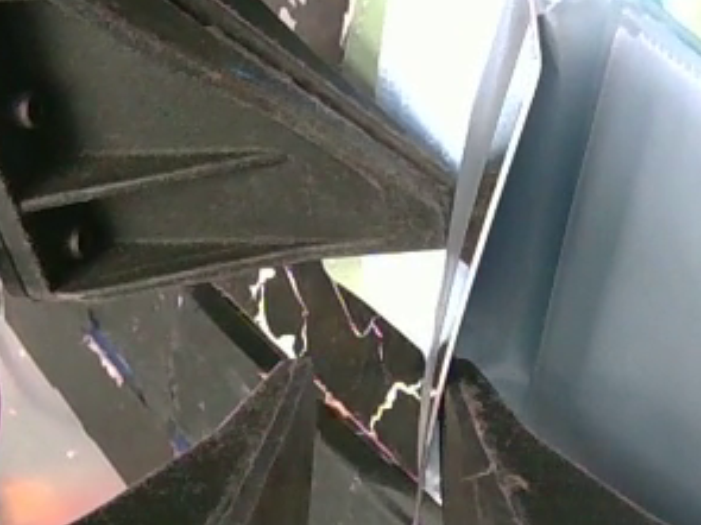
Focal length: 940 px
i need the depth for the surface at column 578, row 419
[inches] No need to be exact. 6 inches
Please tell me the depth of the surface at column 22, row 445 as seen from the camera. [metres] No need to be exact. 0.52 metres
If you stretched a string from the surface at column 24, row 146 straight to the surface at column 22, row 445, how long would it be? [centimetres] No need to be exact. 39 centimetres
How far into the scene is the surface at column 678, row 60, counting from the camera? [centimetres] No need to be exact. 13 centimetres
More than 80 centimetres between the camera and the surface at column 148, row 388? no
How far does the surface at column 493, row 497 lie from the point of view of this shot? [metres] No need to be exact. 0.09 metres
